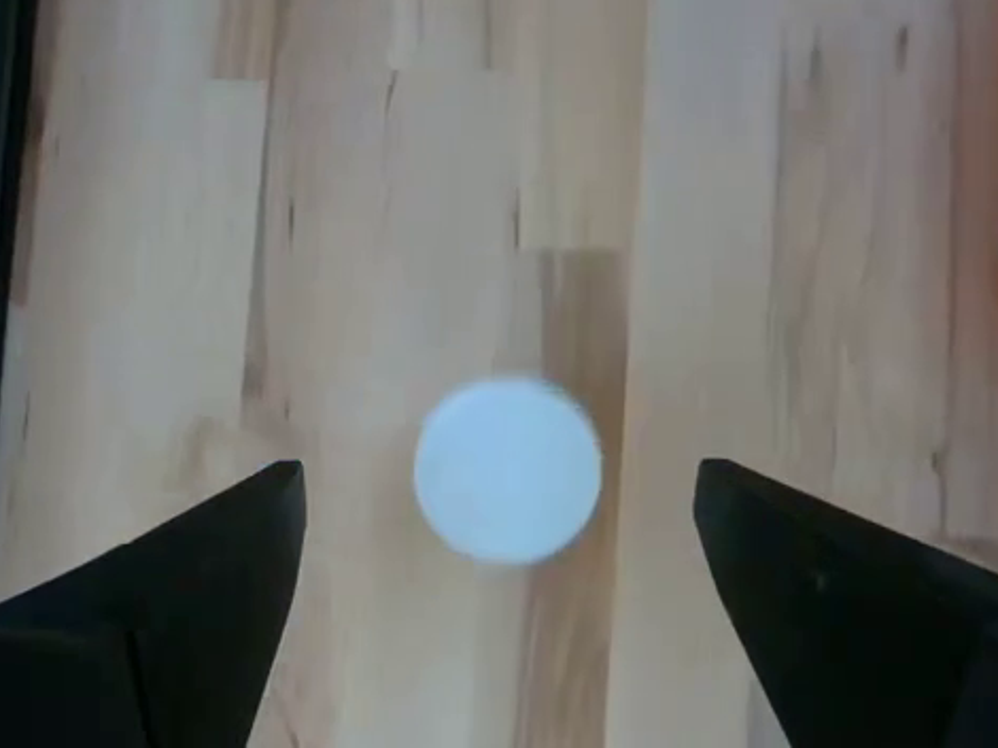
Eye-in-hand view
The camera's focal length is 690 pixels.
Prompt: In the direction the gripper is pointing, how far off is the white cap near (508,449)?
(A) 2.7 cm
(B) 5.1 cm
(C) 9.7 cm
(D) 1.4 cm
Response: (B) 5.1 cm

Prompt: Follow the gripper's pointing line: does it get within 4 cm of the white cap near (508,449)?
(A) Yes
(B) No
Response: (A) Yes

